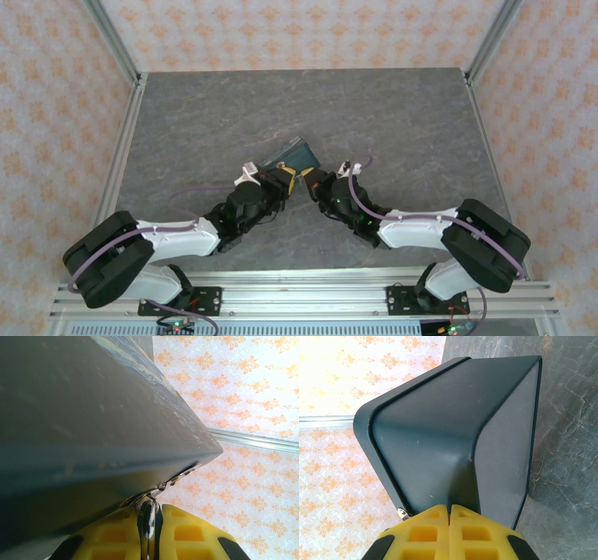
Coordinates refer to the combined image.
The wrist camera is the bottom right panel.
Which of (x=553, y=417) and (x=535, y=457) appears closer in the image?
(x=553, y=417)

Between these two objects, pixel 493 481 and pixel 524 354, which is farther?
pixel 524 354

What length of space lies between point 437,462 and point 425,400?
3.8cm

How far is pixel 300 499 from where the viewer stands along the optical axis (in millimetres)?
609

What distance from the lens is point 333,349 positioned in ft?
1.646

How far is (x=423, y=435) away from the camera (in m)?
0.080

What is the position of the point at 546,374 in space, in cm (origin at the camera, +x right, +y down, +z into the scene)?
(10.1, -7.6, 19.0)

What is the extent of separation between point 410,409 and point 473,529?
0.064 m

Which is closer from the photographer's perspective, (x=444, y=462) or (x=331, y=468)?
(x=444, y=462)

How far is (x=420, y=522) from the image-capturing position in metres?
0.074

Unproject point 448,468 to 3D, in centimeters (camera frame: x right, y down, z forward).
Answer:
(-0.1, 1.0, 7.8)

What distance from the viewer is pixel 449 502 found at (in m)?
0.095

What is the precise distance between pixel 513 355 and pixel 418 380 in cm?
17.2

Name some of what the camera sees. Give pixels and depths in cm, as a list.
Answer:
- box [439, 425]: 7.9 cm

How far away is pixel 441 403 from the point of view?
0.094m

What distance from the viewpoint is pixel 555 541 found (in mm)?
194

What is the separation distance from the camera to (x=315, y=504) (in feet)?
2.007

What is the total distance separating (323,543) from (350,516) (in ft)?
0.328
